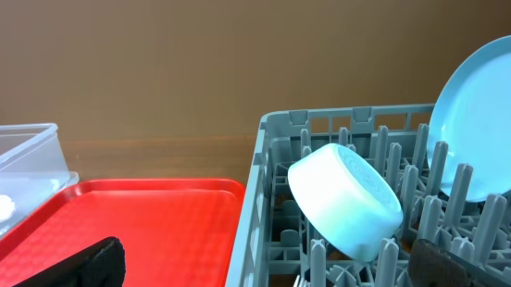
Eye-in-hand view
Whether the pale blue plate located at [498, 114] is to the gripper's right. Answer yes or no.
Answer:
Yes
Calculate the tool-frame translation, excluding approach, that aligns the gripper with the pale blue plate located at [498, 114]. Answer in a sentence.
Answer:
Aligning the claw with the pale blue plate located at [498, 114] in the gripper frame takes 0.272m right and 0.044m down.
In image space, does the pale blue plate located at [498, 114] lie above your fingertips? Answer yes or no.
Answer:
Yes.
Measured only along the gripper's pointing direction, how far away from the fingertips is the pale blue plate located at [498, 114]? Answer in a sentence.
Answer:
In the pointing direction, the distance still to close between the jaws and the pale blue plate located at [498, 114] is 0.263m.
